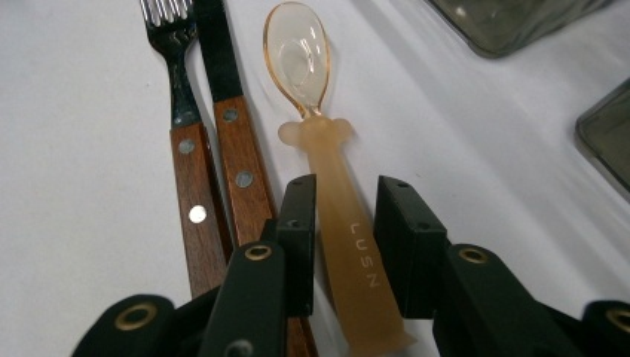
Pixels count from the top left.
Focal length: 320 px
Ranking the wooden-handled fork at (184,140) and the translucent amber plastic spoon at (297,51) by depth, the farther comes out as the translucent amber plastic spoon.
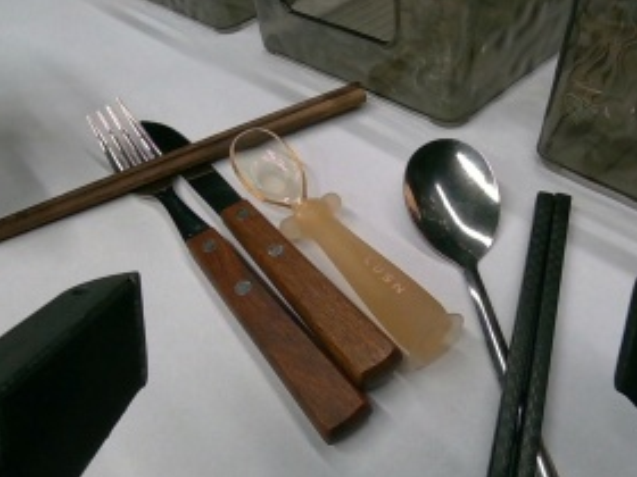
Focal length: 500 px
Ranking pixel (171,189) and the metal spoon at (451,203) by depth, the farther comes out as pixel (171,189).
